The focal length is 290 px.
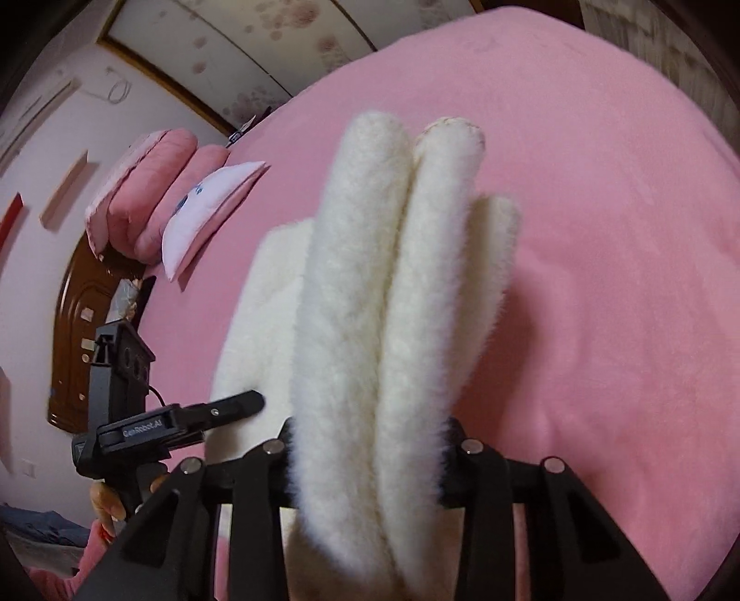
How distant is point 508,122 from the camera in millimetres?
267

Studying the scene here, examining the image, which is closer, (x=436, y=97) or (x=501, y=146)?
(x=501, y=146)

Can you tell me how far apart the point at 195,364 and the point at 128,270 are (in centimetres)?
119.4

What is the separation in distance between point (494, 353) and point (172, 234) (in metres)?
0.862

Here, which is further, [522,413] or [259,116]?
[259,116]

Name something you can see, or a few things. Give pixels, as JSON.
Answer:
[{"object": "dark wooden headboard", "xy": [79, 333]}]

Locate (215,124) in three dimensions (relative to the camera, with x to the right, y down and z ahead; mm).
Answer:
(-1310, -1664, 1733)

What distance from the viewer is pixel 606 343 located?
0.494ft

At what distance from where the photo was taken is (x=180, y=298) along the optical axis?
677 mm

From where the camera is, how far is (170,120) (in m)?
1.414

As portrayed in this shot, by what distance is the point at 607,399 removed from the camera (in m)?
0.138

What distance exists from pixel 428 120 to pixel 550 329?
1.201ft

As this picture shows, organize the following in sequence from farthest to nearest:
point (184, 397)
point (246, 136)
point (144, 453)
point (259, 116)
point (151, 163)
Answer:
1. point (259, 116)
2. point (246, 136)
3. point (151, 163)
4. point (184, 397)
5. point (144, 453)

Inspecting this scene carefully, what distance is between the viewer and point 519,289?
20.4 cm

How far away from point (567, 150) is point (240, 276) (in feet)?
1.778

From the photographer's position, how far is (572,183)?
0.198m

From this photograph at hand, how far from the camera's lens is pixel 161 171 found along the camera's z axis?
89.6 centimetres

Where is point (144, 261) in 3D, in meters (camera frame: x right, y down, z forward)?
(-1.140, -0.291, 1.088)
